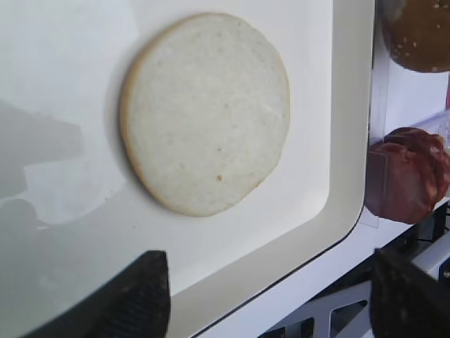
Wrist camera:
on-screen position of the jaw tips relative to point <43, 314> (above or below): Above.
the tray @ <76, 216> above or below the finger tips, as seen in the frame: Above.
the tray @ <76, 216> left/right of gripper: Left.
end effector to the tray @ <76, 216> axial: 5.6 centimetres.
